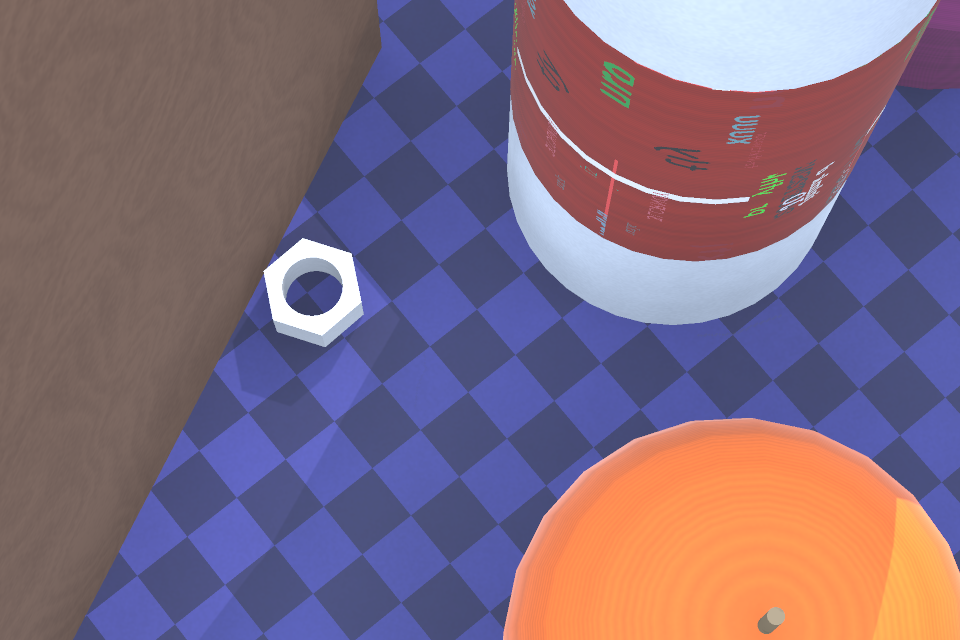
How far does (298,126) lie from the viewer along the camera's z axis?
363 mm

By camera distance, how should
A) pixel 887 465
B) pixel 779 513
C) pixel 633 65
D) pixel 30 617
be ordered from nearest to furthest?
pixel 633 65 < pixel 779 513 < pixel 30 617 < pixel 887 465

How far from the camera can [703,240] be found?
335 mm

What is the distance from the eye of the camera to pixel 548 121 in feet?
1.055

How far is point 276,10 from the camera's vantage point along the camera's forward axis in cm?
31.8

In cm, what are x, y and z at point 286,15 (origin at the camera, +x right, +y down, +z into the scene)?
(-3.0, -4.7, 32.5)

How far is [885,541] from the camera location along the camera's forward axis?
0.312m

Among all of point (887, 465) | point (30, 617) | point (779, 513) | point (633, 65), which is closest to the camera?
point (633, 65)

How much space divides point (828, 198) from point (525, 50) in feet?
0.201

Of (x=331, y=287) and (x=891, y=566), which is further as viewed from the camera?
(x=331, y=287)

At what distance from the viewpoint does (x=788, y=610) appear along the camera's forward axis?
303mm

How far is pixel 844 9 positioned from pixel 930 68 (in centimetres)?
13.8

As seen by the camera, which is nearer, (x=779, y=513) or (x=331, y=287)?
(x=779, y=513)

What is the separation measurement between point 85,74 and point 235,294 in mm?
125

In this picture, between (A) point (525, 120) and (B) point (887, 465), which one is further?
(B) point (887, 465)

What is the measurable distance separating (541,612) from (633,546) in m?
0.019

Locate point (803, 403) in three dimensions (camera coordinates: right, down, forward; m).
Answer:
(0.058, 0.015, 0.381)

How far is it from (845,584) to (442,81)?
137 mm

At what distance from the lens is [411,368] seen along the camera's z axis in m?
0.383

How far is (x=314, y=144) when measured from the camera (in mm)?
381

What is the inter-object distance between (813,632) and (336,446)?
0.108 metres

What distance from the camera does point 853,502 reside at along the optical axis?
1.029 ft

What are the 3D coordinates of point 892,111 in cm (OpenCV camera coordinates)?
(7.7, -3.9, 39.6)
